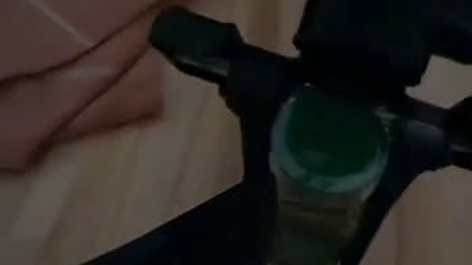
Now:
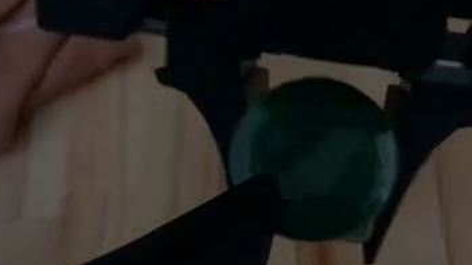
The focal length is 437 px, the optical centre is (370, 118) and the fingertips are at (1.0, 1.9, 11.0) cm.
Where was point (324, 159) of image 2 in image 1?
[336, 152]
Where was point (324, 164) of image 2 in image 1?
[336, 155]
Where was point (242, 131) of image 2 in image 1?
[278, 124]
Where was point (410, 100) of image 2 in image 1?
[394, 143]
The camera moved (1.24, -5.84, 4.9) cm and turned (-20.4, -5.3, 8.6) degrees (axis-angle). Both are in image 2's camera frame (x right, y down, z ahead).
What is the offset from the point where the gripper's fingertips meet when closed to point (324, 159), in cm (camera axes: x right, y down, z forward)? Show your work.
In image 1: (336, 152)
Lens distortion: small
Without the rotation = (336, 152) rotated by (20.4, 5.3, -8.6) degrees = (370, -4)
Shift in y = -4 − 159 = -163 px
Pixels from centre = -4 − 118 = -122 px
Depth = (focal length × move down − pixels from centre × move ahead) / shift = (437 × (-5.84) − (-122) × 4.9) / (-163) = (-2552.08 − (-597.8)) / (-163) = -1954.28 / (-163) = 12.0 cm
Right of the camera = (x − centre x) × depth / focal length = (324 − 370) × 12.0 / 437 = -1.3 cm
Down from the camera = (y − centre y) × depth / focal length = (159 − 118) × 12.0 / 437 = 1.1 cm
Offset = (right, down, depth) − fingertips = (-1.3, 1.1, 12.0) − (1.0, 1.9, 11.0) = (-2.3, -0.8, 1.0) cm
Between the fingers? maybe
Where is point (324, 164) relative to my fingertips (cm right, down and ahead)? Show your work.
In image 1: (336, 155)
Lens distortion: small
Without the rotation = (336, 155) rotated by (20.4, 5.3, -8.6) degrees = (370, -1)
Shift in y = -1 − 164 = -165 px
Pixels from centre = -1 − 118 = -119 px
Depth = (focal length × move down − pixels from centre × move ahead) / shift = (437 × (-5.84) − (-119) × 4.9) / (-165) = (-2552.08 − (-583.1)) / (-165) = -1968.98 / (-165) = 11.9 cm
Right of the camera = (x − centre x) × depth / focal length = (324 − 370) × 11.9 / 437 = -1.3 cm
Down from the camera = (y − centre y) × depth / focal length = (164 − 118) × 11.9 / 437 = 1.3 cm
Offset = (right, down, depth) − fingertips = (-1.3, 1.3, 11.9) − (1.0, 1.9, 11.0) = (-2.3, -0.6, 0.9) cm
Between the fingers? maybe
